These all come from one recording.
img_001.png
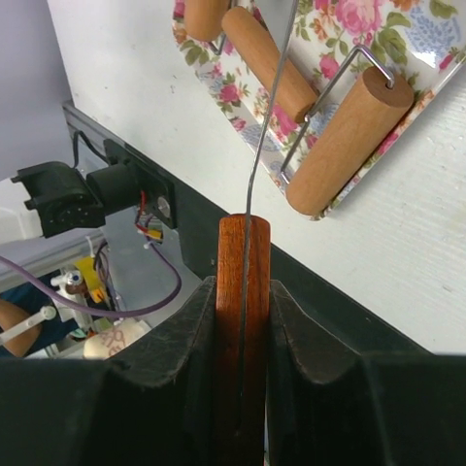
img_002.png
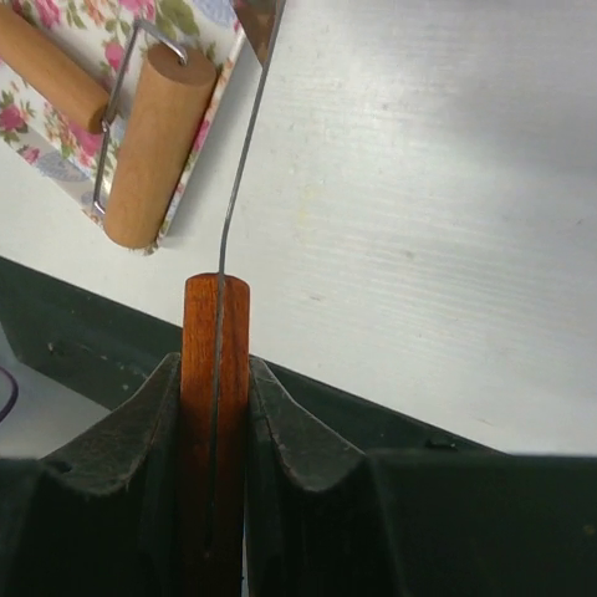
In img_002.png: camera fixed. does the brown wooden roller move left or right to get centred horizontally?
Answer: right
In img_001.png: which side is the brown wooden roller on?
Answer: right
